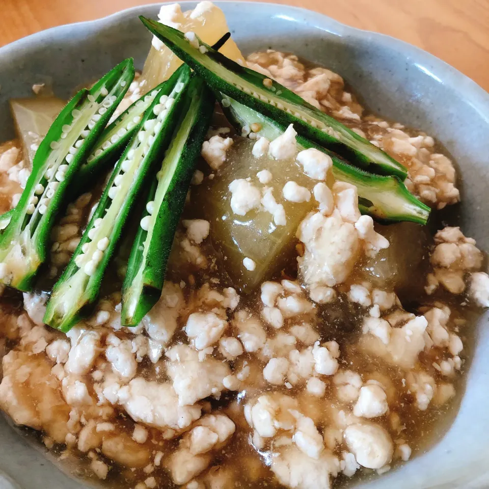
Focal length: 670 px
* **camera depth of the translucent winter melon chunk at (x=255, y=221):** 16.0 centimetres
* **camera depth of the sliced okra at (x=274, y=100):** 17.3 centimetres
* **camera depth of the spot at pixel (x=62, y=294):** 15.6 centimetres
* **camera depth of the spot at pixel (x=466, y=314):** 17.9 centimetres
* **camera depth of the spot at pixel (x=297, y=398):** 15.5 centimetres
* **camera depth of the spot at pixel (x=386, y=327):** 16.0 centimetres
